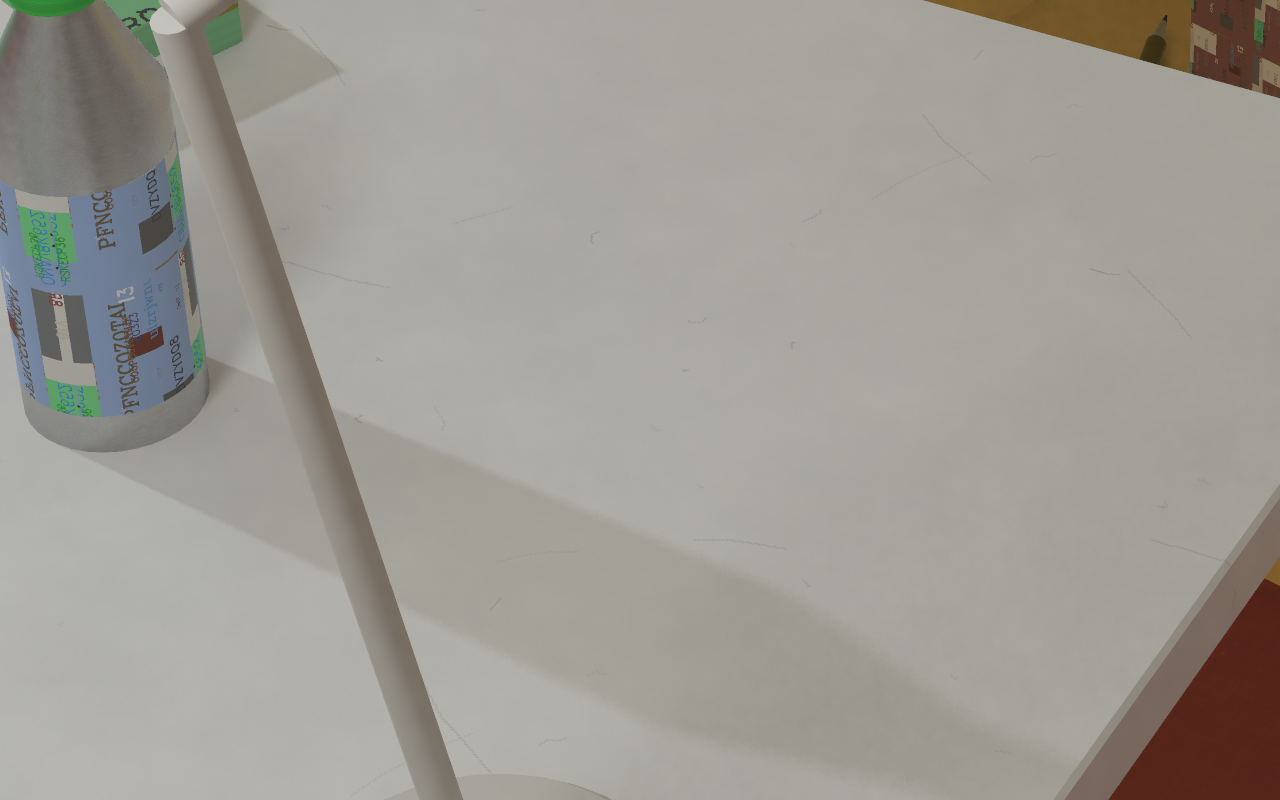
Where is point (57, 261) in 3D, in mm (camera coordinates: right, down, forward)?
(-185, -44, 1525)

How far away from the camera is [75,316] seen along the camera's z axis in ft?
5.046

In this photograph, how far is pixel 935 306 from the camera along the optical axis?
5.286 feet

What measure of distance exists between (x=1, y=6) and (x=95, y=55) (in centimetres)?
24.8

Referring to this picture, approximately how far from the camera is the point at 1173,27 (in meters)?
2.805

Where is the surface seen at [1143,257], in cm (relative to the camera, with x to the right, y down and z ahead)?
(17.0, -4.8, 162.6)

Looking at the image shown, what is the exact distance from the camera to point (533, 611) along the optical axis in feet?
4.924

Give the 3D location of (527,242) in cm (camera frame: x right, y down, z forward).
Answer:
(-3.9, -5.4, 165.1)

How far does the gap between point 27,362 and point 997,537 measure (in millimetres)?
320

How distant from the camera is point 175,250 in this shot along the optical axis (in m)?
1.544

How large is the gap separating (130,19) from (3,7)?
48 millimetres

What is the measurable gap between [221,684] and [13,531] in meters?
0.106

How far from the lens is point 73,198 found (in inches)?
59.39

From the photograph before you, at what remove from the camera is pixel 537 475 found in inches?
61.13

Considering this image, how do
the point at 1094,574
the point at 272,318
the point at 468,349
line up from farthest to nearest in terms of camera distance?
the point at 468,349
the point at 1094,574
the point at 272,318

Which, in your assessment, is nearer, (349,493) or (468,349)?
(349,493)

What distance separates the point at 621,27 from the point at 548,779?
416 mm

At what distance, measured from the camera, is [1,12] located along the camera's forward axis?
1.730 metres

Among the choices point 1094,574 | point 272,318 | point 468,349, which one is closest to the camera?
point 272,318

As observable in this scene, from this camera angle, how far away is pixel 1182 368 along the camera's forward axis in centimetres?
157.9

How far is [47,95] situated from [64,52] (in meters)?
0.015

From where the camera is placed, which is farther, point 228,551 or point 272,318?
point 228,551
